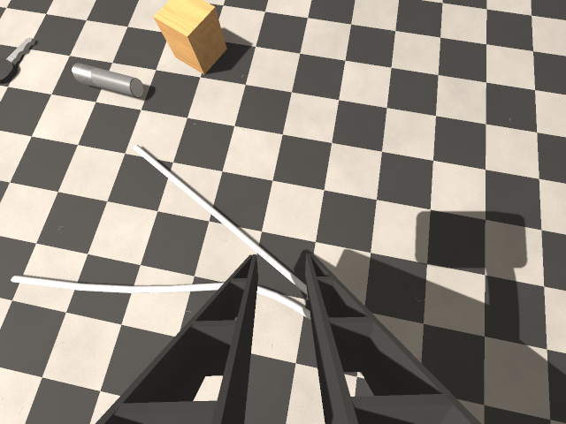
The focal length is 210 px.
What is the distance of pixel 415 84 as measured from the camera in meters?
0.175

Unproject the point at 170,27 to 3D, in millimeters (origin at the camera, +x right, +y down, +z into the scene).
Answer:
(-81, -132, 150)

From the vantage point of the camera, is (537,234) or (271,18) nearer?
(537,234)

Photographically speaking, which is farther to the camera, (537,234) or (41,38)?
(41,38)

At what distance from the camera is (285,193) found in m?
0.157

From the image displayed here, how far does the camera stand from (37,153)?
16.5 centimetres

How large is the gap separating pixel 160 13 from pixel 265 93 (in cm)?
8.9

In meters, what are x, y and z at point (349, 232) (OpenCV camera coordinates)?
(0.048, 0.015, 0.151)

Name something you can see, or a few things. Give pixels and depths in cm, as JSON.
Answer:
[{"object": "battery", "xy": [108, 80], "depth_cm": 16.2}, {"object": "key", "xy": [11, 60], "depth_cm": 17.9}, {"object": "block", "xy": [192, 32], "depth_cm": 14.8}]

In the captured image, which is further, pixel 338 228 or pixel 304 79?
pixel 304 79

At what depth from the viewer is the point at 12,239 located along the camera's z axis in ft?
0.497

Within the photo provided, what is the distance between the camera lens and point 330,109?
0.560 ft

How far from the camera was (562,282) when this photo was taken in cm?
14.3

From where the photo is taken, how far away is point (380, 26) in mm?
187

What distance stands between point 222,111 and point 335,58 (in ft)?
0.354

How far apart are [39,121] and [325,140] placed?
0.233 meters

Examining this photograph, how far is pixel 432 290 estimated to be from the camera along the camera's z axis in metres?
0.143

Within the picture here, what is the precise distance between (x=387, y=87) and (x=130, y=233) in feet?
0.762
